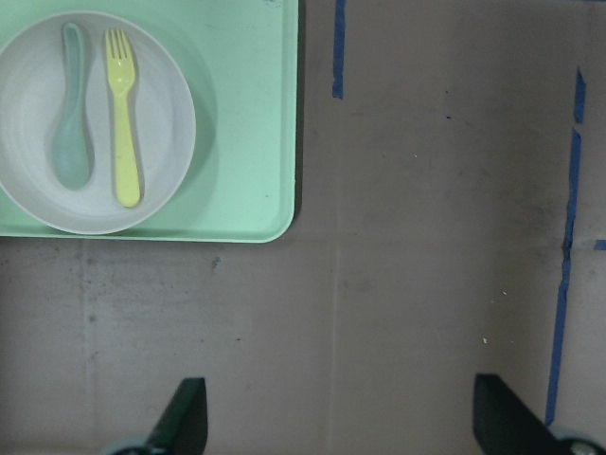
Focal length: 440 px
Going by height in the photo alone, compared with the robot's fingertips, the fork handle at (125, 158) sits higher.
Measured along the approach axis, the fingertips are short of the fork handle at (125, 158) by 27.0 centimetres.
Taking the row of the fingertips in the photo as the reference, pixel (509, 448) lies below it.
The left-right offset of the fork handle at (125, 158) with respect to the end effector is 18.5 centimetres left.
